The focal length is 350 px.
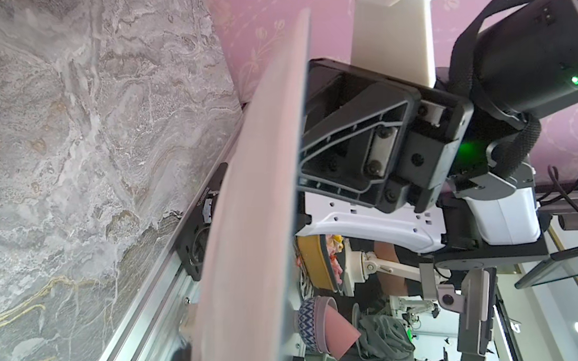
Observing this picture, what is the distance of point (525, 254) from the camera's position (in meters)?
0.48

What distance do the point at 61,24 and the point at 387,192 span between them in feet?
1.06

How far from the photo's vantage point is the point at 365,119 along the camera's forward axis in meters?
0.20

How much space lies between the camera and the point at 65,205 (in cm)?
29.4

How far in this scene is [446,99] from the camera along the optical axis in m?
0.21

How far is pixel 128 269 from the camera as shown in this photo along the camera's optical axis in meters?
0.37

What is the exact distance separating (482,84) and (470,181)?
0.08 metres

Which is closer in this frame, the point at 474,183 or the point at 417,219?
the point at 474,183

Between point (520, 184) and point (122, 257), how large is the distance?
363 millimetres

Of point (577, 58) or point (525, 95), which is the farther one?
point (525, 95)

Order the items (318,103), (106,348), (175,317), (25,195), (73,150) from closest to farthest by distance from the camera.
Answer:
(318,103), (25,195), (73,150), (106,348), (175,317)

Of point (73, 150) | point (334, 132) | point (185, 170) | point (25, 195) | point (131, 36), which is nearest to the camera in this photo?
point (334, 132)

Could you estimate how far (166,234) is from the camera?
44.2cm

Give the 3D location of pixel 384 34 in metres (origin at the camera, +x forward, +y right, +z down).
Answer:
(0.215, 0.051, -0.078)

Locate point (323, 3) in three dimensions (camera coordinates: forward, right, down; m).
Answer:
(0.667, 0.056, -0.303)

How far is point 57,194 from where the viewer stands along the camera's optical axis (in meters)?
0.29

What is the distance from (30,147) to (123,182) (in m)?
0.12

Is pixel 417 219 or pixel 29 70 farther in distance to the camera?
pixel 417 219

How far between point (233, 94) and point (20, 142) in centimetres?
47.4

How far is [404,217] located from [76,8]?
45.2 cm

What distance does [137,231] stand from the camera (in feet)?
1.26

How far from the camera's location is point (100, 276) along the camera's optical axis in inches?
12.91

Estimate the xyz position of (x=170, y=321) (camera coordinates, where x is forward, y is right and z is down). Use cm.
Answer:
(43.0, -14.9, 16.5)
